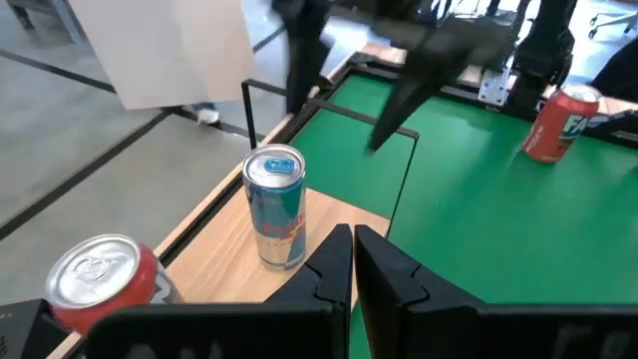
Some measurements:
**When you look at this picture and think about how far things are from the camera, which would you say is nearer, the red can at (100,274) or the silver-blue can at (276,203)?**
The red can

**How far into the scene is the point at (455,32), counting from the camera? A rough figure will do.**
18 cm

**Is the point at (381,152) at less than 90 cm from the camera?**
Yes

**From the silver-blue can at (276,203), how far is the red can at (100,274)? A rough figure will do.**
13 cm

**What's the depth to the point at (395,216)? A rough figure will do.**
47 cm

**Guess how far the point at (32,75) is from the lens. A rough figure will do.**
228 cm

